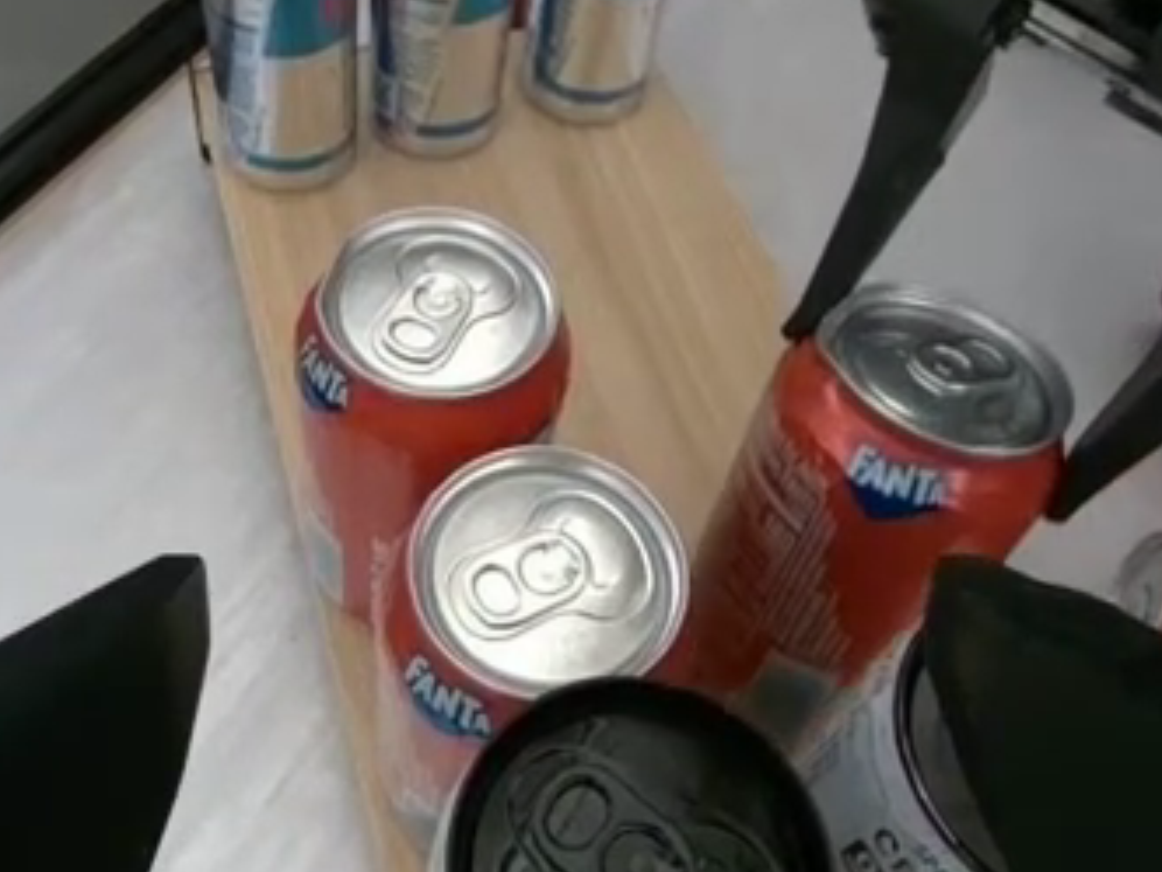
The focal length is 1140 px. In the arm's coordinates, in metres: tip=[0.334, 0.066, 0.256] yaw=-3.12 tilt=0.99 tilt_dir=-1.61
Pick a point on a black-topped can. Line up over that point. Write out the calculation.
Black-topped can: pixel (628, 856)
Where the gripper would land: (487, 801)
Gap right in the image ≈ 0.020 m
Gap up in the image ≈ -0.006 m
Image right, in the arm's axes = (cos(yaw), sin(yaw)) = (cos(-3.12), sin(-3.12)) = (-1.000, -0.022)
Image up, in the arm's axes = (-sin(yaw), cos(yaw)) = (0.022, -1.000)
Move = gap right × image right + gap up × image up = 0.020 × (-1.000, -0.022) + (-0.006) × (0.022, -1.000) = (-0.020, 0.006) m
Goal = tip + move = (0.334, 0.066) + (-0.020, 0.006) = (0.314, 0.072) m
Length of the move = √((-0.020)² + 0.006²) = 0.021 m
Lined up already (within 0.02 m)? 0.021 ≥ 0.02, so no
